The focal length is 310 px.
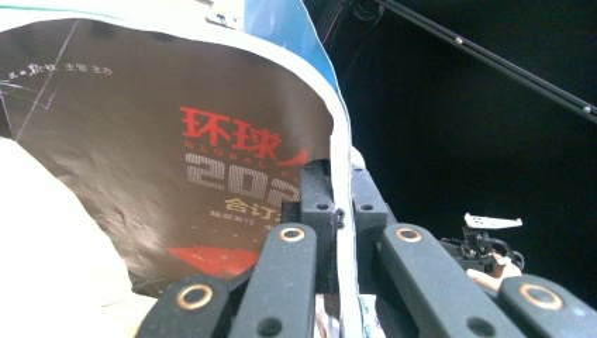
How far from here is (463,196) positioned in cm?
124.9

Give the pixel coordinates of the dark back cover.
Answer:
[211,141]

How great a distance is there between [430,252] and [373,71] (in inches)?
63.07

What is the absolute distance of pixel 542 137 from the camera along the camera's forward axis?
41.40 inches

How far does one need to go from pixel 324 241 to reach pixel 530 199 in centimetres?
131.0

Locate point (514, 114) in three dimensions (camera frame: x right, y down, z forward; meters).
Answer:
(0.786, -0.199, 1.105)

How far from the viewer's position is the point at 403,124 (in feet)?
4.685

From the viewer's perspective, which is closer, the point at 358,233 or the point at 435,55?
the point at 358,233

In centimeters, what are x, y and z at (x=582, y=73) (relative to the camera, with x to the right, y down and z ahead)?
(89.7, -30.2, 96.3)

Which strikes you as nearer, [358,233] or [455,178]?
[358,233]

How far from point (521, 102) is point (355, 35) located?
872 millimetres

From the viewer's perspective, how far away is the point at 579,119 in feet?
3.214

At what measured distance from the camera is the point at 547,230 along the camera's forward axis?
1.063 meters

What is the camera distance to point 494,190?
1.168m

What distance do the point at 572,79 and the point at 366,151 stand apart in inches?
32.61

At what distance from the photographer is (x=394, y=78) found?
145.2cm

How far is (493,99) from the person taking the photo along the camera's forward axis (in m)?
1.150
